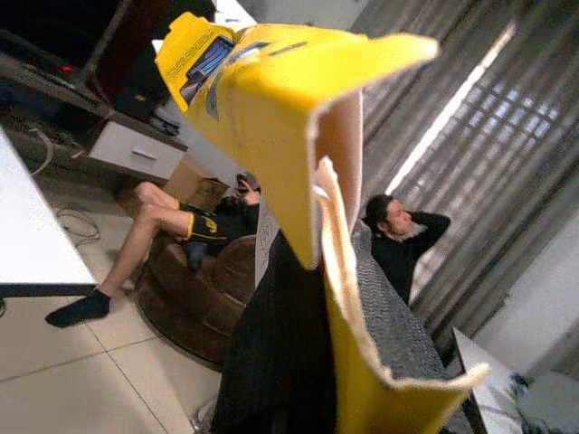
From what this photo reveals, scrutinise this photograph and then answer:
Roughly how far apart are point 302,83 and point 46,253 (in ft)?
1.402

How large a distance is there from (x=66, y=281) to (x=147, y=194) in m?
1.053

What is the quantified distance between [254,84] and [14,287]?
364 mm

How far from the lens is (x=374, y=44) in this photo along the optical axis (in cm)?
7.8

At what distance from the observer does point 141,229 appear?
4.088 feet

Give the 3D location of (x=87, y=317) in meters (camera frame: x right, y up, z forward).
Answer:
(-0.699, -0.365, 1.257)

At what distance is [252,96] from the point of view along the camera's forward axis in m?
0.088

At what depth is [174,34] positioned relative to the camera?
7.35 inches

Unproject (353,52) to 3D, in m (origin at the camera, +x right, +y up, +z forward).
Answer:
(0.014, 0.034, 0.077)

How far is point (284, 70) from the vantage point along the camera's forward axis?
8.2 centimetres

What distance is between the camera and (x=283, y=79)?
79 mm

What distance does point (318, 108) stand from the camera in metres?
0.068

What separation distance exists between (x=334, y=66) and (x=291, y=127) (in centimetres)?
1.6

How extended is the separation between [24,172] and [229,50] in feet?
1.699

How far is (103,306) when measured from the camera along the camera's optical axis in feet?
4.295

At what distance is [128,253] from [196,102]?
1.249 metres

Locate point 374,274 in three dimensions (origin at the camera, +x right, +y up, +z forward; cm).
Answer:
(1.7, -1.2, 7.1)

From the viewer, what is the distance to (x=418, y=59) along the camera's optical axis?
0.073 m
